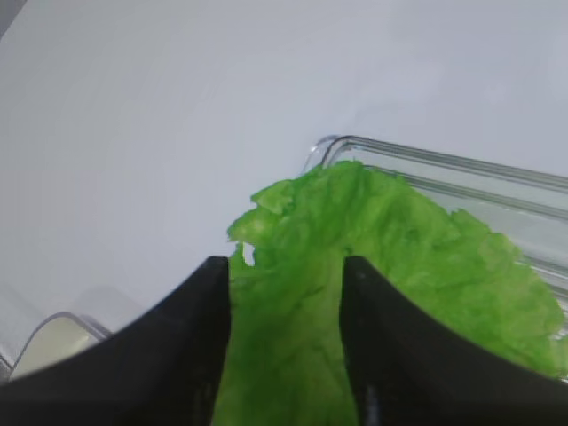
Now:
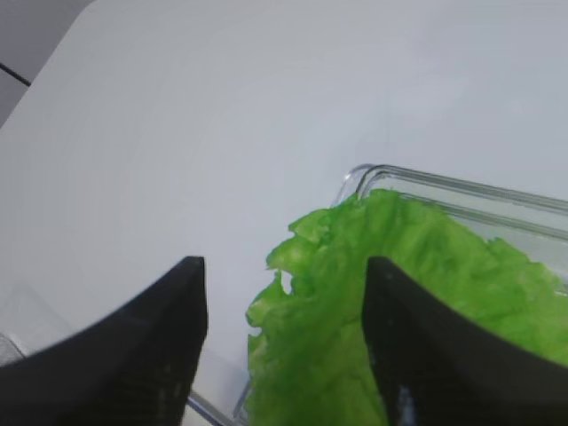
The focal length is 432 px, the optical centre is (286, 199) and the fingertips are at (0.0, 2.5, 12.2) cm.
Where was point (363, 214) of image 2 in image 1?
[326, 184]
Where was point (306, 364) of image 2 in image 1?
[266, 337]
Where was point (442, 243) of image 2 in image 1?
[405, 214]
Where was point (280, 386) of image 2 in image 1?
[240, 360]
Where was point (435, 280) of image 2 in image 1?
[397, 251]
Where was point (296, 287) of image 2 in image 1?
[258, 258]
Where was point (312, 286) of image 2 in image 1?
[273, 258]
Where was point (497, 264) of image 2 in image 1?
[459, 235]
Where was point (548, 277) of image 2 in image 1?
[508, 247]
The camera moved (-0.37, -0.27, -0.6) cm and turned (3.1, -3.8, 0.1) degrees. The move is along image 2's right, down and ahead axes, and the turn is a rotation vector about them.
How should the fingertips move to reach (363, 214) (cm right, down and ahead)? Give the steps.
Match in image 1: (326, 184)
Lens distortion: small
Corrected for the turn = (326, 184) rotated by (-3.1, 3.8, -0.1) degrees = (355, 207)
Disparity in x = 355 - 363 = -8 px, too small to triangulate
Depth ≈ 15.6 cm
Right of the camera = (x - centre x) * depth / focal length = (363 - 286) * 15.6 / 432 = 2.8 cm
Down from the camera = (y - centre y) * depth / focal length = (214 - 199) * 15.6 / 432 = 0.5 cm
Offset = (right, down, depth) - fingertips = (2.8, 0.5, 15.6) - (0.0, 2.5, 12.2) = (2.8, -2.0, 3.4) cm
Would closing now pinch that exact spot? no
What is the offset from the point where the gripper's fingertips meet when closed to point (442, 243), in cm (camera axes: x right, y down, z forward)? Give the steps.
Match in image 1: (405, 214)
Lens distortion: small
Corrected for the turn = (405, 214) rotated by (-3.1, 3.8, -0.1) degrees = (437, 238)
Disparity in x = 437 - 442 = -5 px, too small to triangulate
Depth ≈ 17.3 cm
Right of the camera = (x - centre x) * depth / focal length = (442 - 286) * 17.3 / 432 = 6.2 cm
Down from the camera = (y - centre y) * depth / focal length = (243 - 199) * 17.3 / 432 = 1.8 cm
Offset = (right, down, depth) - fingertips = (6.2, 1.8, 17.3) - (0.0, 2.5, 12.2) = (6.2, -0.7, 5.1) cm
Would closing now pinch that exact spot? no
